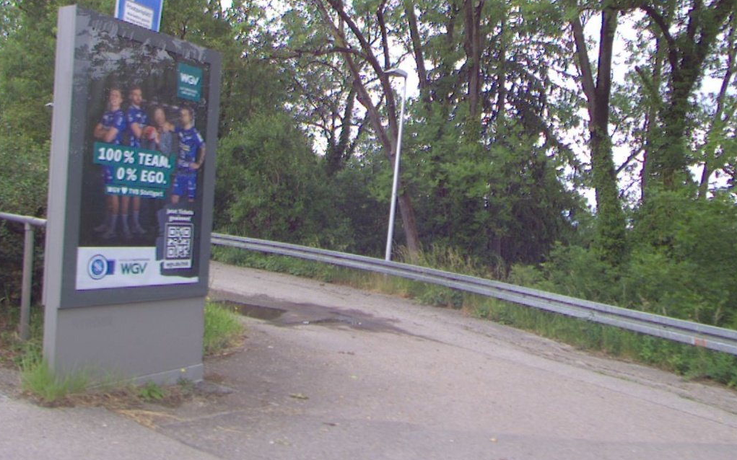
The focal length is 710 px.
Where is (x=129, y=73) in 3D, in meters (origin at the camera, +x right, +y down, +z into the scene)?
(-1.63, -1.03, 4.87)

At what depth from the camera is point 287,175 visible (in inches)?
882

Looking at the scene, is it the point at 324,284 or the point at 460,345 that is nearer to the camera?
the point at 460,345

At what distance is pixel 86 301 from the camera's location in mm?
4685

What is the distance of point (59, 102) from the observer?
110 ft

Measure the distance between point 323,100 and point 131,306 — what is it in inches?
1263

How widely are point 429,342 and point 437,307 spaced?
4.91m

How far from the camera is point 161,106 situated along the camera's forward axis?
17.0 feet

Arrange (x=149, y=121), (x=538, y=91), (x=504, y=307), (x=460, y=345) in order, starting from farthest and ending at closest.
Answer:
(x=538, y=91)
(x=504, y=307)
(x=460, y=345)
(x=149, y=121)

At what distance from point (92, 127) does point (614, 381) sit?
6.58m

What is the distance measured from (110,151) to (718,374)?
8383 mm

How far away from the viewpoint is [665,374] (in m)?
9.98

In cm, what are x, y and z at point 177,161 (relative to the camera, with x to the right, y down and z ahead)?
(-143, -49, 536)

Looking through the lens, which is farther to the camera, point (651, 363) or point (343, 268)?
point (343, 268)

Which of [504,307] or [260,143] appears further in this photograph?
[260,143]

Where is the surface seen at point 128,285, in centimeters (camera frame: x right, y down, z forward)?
(-167, 37, 499)

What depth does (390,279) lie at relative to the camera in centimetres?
1713

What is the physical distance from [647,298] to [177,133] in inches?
559

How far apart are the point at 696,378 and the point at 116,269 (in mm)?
7938

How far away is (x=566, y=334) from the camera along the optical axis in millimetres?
12559

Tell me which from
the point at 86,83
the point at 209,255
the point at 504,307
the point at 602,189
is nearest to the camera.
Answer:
the point at 86,83

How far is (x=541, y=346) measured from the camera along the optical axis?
11.5 metres

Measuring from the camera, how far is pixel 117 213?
16.0 feet
